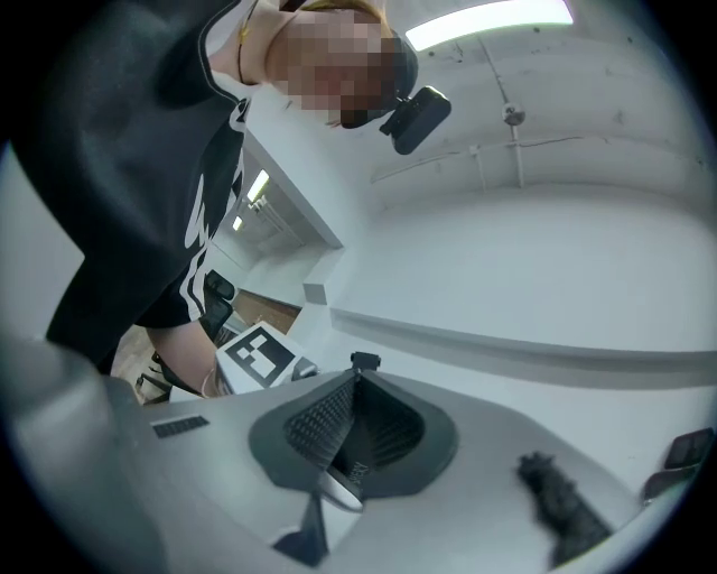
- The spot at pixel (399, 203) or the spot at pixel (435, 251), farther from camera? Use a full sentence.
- When the spot at pixel (399, 203) and the spot at pixel (435, 251) are compared by camera distance, the farther is the spot at pixel (399, 203).
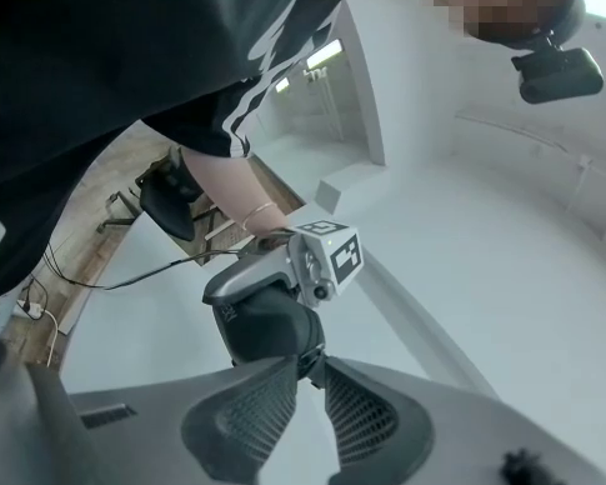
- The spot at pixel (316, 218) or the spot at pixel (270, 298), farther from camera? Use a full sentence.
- When the spot at pixel (316, 218) and the spot at pixel (270, 298) are compared by camera distance, the farther is the spot at pixel (316, 218).
